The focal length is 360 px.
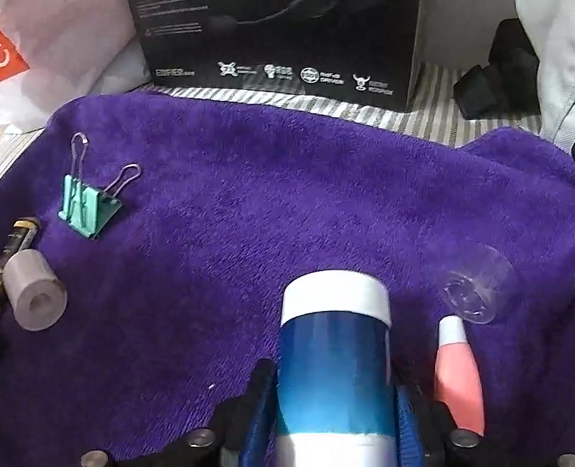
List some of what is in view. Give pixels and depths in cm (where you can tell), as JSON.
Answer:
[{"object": "purple towel", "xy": [267, 207], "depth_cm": 17.1}, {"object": "clear cap", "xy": [478, 284]}, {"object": "pink tube", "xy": [459, 378], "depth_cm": 10.3}]

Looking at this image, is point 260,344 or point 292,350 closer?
point 292,350

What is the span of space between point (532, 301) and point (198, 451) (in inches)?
5.09

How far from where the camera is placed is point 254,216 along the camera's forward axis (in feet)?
0.555

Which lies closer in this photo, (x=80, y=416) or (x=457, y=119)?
(x=80, y=416)

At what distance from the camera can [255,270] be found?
15.1 centimetres

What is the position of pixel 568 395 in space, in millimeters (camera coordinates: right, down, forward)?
(93, 52, 84)

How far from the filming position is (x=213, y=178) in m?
0.188

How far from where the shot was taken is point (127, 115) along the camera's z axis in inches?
8.00

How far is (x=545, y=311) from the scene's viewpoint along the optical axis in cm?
11.2

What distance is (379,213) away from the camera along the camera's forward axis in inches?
6.15

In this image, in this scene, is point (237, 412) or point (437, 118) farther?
point (437, 118)

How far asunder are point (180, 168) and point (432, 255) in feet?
0.460

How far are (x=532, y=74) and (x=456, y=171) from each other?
138 mm

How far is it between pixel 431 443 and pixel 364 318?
4.0cm

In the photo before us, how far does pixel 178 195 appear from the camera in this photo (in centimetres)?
18.6

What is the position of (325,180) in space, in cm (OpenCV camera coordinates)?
(1.7, -2.4, 16.5)

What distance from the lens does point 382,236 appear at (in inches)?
5.96
